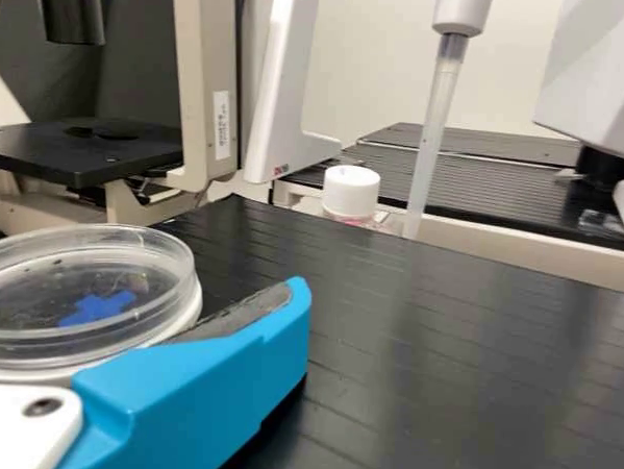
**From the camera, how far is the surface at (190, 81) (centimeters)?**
About 35.4 centimeters

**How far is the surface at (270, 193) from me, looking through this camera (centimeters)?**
About 43.4 centimeters

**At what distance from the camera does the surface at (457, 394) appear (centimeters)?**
About 17.4 centimeters

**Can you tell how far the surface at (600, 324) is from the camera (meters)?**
About 0.229 meters

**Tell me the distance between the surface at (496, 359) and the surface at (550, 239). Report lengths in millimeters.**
About 194 millimeters

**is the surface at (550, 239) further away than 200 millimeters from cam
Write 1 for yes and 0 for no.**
1

